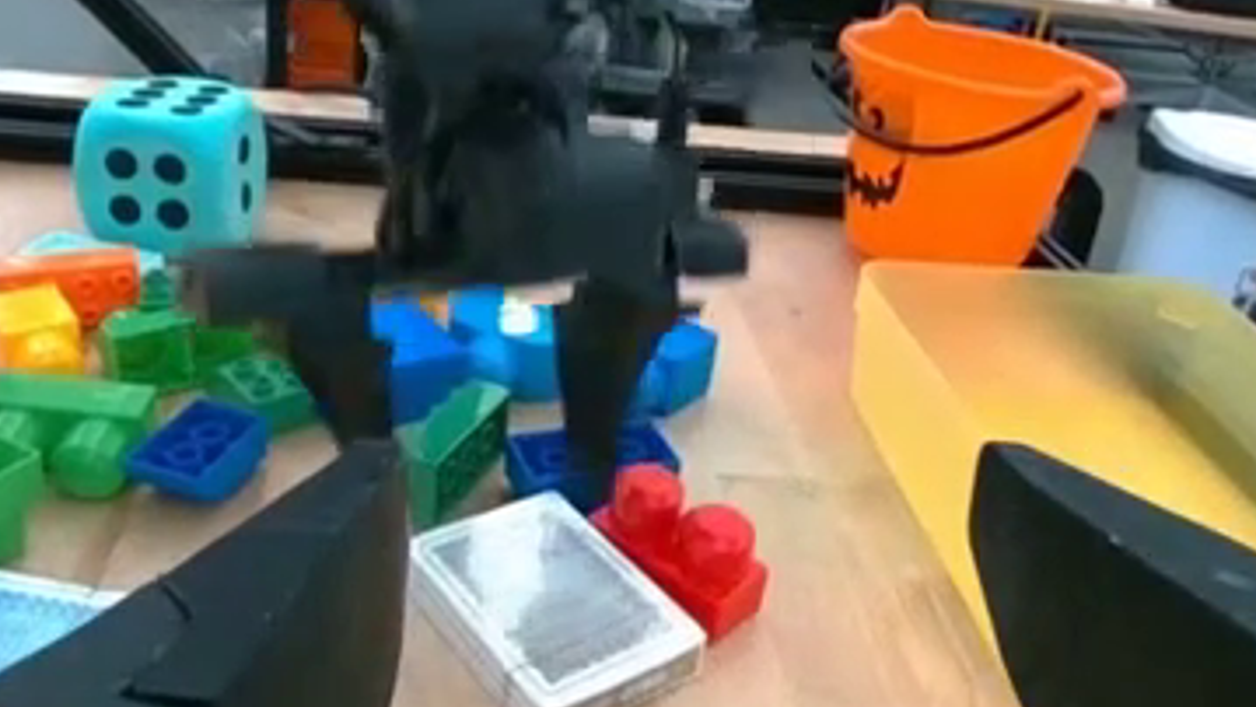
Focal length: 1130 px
(1) width of the blue brick near (204, 453)?
(1) 2.8 centimeters
(2) 4.0 centimeters
Solution: 2
(2) Quick one: depth of the blue brick near (204, 453)?
(1) 29.5 centimeters
(2) 14.5 centimeters
(3) 42.1 centimeters
(4) 20.7 centimeters
Solution: 3
